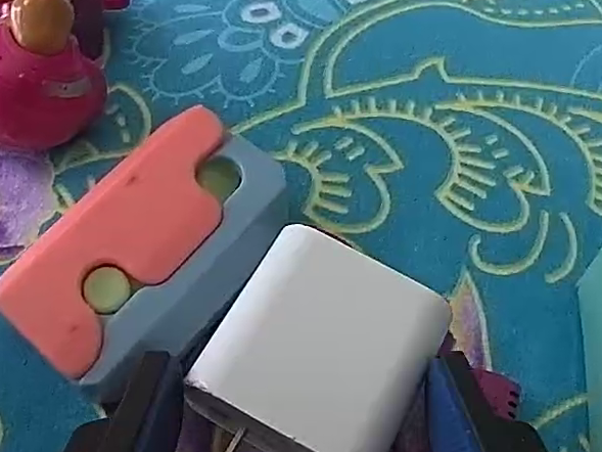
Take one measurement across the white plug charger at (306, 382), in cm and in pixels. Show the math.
True span ≈ 3.9 cm
Opposite edges: (213, 333), (396, 431)
Span in the image = √((396 - 213)² + (431 - 333)²) = 208 px
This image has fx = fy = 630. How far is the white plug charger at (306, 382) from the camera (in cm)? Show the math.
Distance = focal length × true span / span in the image = 630 × 3.9 / 208 = 11.8 cm
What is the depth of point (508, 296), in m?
0.15
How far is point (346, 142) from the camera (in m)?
0.17
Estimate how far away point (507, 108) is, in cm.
18.2
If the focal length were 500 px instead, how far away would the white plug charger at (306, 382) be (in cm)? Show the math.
Distance = focal length × true span / span in the image = 500 × 3.9 / 208 = 9.4 cm
